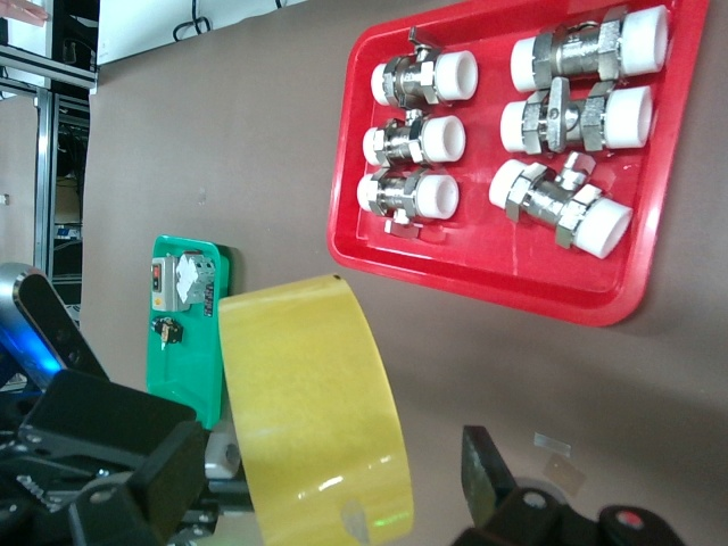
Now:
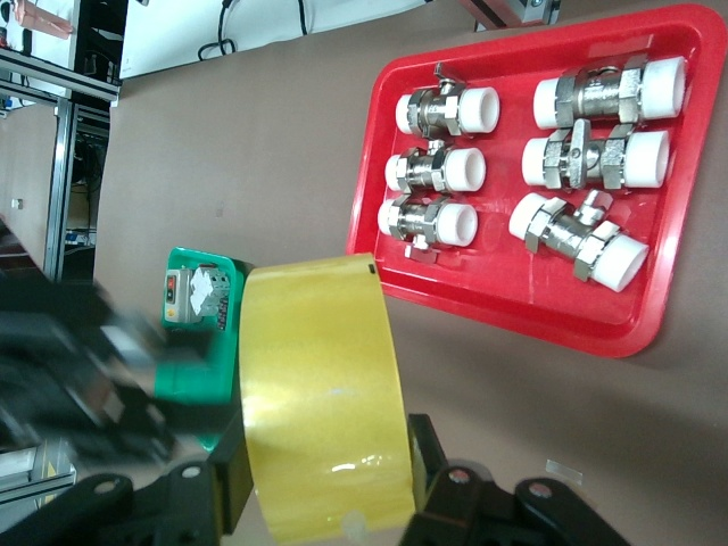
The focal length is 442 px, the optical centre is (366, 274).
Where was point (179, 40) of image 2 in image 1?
[153, 21]
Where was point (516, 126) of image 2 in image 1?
[496, 92]
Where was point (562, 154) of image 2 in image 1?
[541, 116]
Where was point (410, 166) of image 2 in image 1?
[387, 138]
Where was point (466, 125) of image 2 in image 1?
[444, 92]
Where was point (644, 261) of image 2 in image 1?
[628, 225]
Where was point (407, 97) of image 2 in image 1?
[382, 66]
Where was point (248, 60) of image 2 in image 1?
[223, 38]
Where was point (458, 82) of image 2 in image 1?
[434, 47]
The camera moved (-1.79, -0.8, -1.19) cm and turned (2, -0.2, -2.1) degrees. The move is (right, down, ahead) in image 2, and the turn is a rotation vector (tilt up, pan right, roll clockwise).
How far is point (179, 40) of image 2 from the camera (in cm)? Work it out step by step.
Same point in image 1: (153, 21)
Lens distortion: small
Corrected for the turn = (153, 21) rotated by (-2, 0.2, 2.1) degrees = (168, 34)
Shift in x = 168 - 179 = -11 px
Pixels from centre = 168 - 366 = -198 px
Depth = (focal length × move right - pixels from centre × move ahead) / shift = (442 × (-1.79) - (-198) × (-1.19)) / (-11) = (-791.18 - 235.62) / (-11) = -1026.8 / (-11) = 93.3 cm
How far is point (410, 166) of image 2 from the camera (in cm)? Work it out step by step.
Same point in image 1: (387, 138)
Lens distortion: small
Corrected for the turn = (387, 138) rotated by (-2, 0.2, 2.1) degrees = (393, 156)
Shift in x = 393 - 410 = -17 px
Pixels from centre = 393 - 366 = 27 px
Depth = (focal length × move right - pixels from centre × move ahead) / shift = (442 × (-1.79) - 27 × (-1.19)) / (-17) = (-791.18 - (-32.13)) / (-17) = -759.05 / (-17) = 44.6 cm
